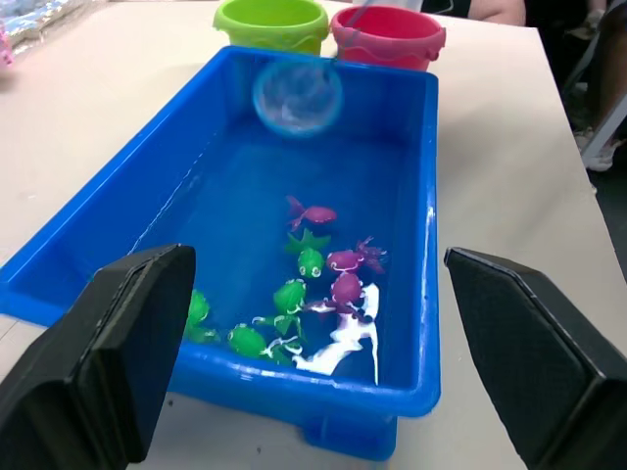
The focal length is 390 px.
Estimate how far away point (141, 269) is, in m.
0.073
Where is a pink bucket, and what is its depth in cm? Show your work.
Position in the image: (402, 41)
Opposite edges: (331, 28), (444, 44)
Span in the image = sqrt((444 - 331)^2 + (44 - 28)^2) = 114 px
True span ≈ 10.6 cm
Depth = focal length * true span / span in the image = 390 * 10.6 / 114 = 36.3 cm
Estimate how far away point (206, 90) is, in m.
0.305
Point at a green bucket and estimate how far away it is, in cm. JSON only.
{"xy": [265, 29], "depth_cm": 34.3}
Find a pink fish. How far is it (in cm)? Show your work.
Position in the image: (316, 214)
Opposite edges: (290, 213), (332, 209)
Span in the image = sqrt((332 - 290)^2 + (213 - 209)^2) = 42 px
True span ≈ 3.1 cm
Depth = focal length * true span / span in the image = 390 * 3.1 / 42 = 28.8 cm
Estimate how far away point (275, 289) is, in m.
0.230
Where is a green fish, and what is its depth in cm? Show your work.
Position in the image: (297, 245)
Opposite edges: (288, 242), (329, 237)
Span in the image = sqrt((329 - 288)^2 + (242 - 237)^2) = 41 px
True span ≈ 2.7 cm
Depth = focal length * true span / span in the image = 390 * 2.7 / 41 = 25.7 cm
